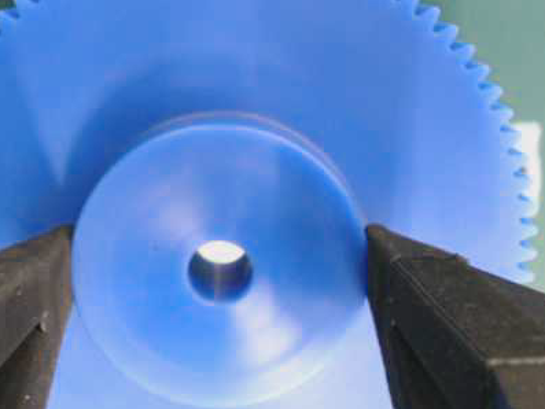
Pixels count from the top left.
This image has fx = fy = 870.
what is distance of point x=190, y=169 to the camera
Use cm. The depth is 15.0 cm.
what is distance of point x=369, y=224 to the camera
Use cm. The depth is 16.8 cm.
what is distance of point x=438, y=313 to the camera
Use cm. The depth is 11.8 cm.
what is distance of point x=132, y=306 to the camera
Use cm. The depth is 15.7 cm.
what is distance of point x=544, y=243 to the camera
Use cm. The depth is 28.2 cm.
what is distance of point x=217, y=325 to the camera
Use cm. The depth is 15.9 cm.
